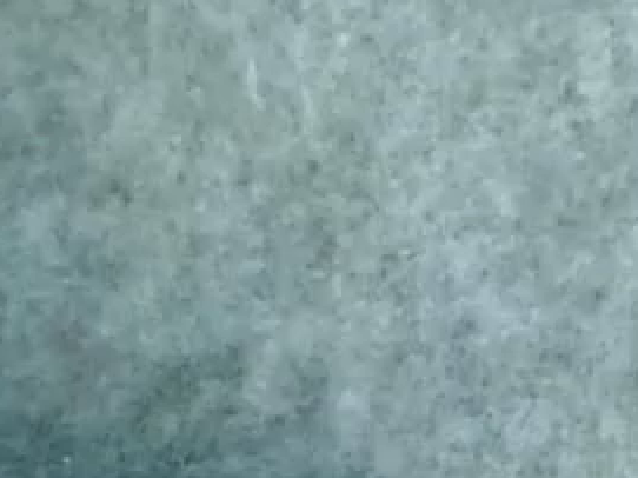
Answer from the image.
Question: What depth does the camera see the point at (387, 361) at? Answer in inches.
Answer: 5.4

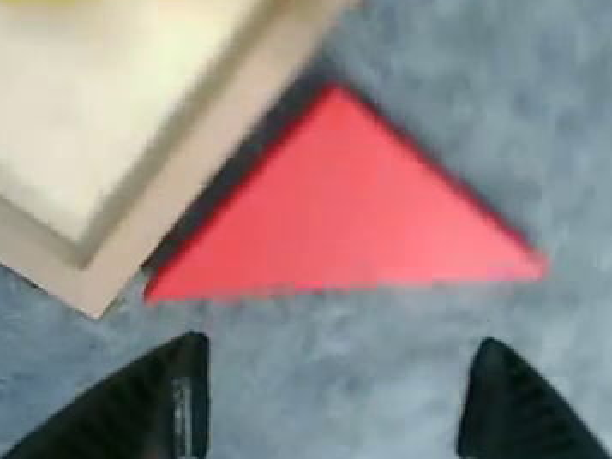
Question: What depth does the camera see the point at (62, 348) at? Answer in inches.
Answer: 7.8

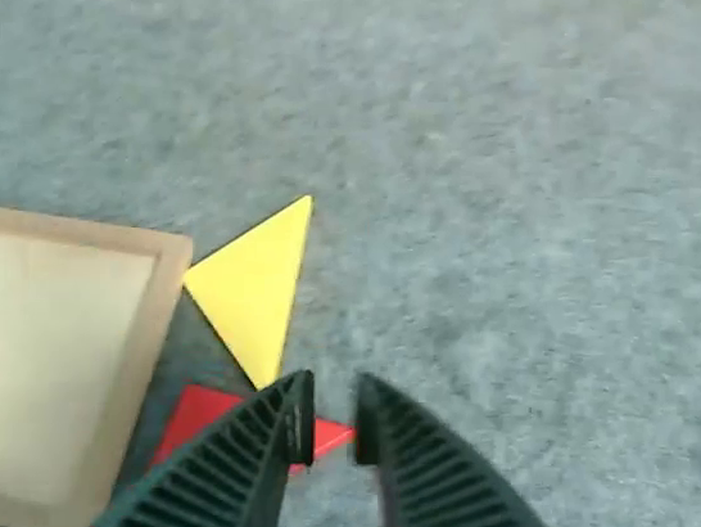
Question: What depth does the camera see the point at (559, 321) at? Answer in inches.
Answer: 9.6

